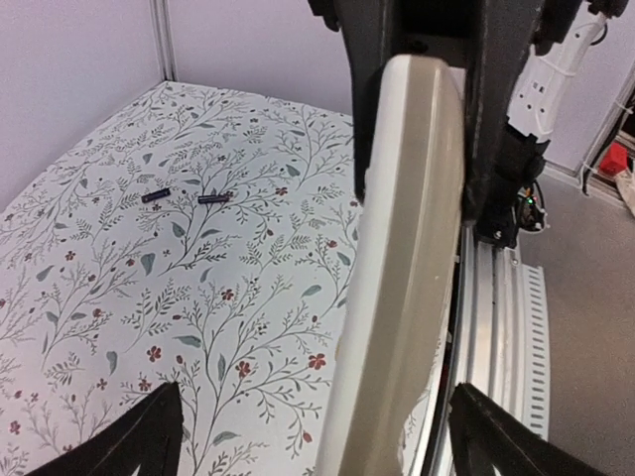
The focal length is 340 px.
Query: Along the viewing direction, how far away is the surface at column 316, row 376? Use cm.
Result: 31.2cm
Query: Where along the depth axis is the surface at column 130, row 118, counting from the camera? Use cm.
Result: 60.3cm
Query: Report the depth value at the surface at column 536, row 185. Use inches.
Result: 21.2in
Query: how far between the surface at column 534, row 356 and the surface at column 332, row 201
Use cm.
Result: 33.8cm
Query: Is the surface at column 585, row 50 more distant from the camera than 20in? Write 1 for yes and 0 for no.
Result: 0
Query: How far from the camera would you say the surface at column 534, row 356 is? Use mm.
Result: 328mm
